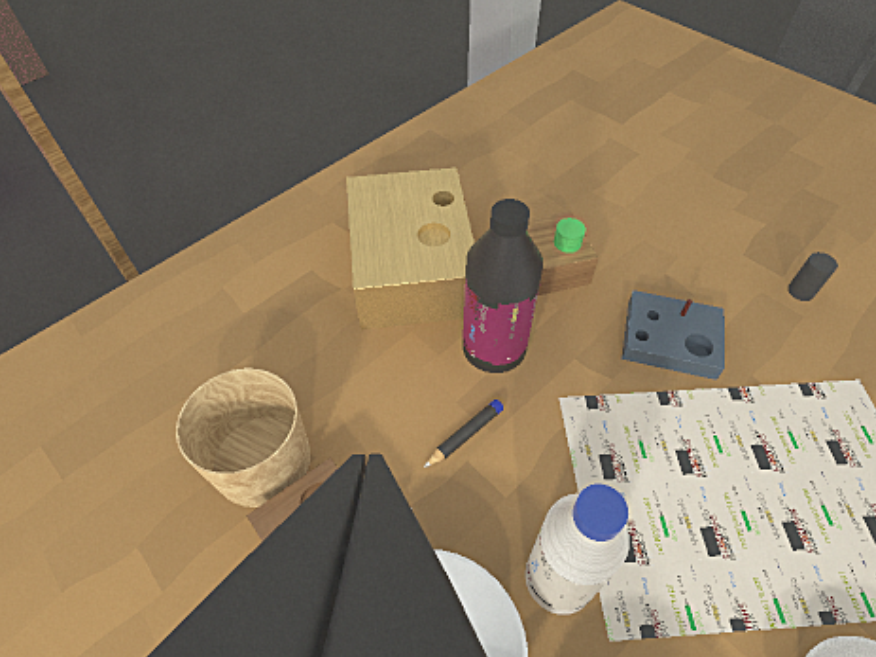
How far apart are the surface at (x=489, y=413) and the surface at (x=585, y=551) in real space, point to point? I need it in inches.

roughly 7.9 in

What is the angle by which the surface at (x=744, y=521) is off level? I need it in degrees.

roughly 0°

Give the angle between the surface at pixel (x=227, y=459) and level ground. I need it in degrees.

roughly 1°

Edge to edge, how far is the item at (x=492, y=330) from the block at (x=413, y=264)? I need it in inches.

roughly 0.3 in

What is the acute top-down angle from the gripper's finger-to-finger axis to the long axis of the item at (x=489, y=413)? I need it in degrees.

roughly 42°

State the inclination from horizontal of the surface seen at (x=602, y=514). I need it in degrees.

roughly 0°

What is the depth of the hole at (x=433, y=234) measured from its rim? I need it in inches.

roughly 0.3 in

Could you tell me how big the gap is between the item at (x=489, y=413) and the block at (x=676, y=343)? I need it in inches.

roughly 5.3 in

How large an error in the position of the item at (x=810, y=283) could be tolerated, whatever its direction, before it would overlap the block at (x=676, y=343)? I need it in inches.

roughly 3.8 in

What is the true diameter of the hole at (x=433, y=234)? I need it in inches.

roughly 1.3 in

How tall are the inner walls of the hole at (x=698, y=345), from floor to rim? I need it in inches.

roughly 0.6 in

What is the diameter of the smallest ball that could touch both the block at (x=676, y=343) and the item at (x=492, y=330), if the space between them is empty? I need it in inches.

roughly 3.7 in

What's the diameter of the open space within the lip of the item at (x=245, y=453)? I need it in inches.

roughly 3.5 in

